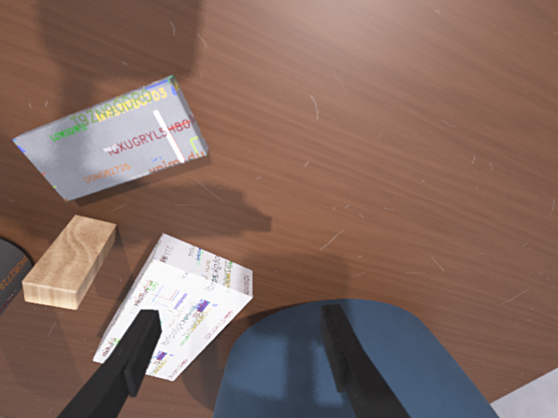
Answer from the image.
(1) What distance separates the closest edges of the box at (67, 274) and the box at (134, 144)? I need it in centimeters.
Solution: 1.8 cm
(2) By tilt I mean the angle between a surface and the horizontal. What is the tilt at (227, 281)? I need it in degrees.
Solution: 90°
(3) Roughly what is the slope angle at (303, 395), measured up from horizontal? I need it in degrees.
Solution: 83°
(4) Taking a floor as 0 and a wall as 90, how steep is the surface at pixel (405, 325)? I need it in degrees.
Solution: 78°
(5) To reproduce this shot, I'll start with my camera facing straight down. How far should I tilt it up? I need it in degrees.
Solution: 36°
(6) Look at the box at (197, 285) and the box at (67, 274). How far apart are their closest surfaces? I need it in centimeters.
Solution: 2.7 cm
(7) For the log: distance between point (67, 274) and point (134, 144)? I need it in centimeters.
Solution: 8.1 cm
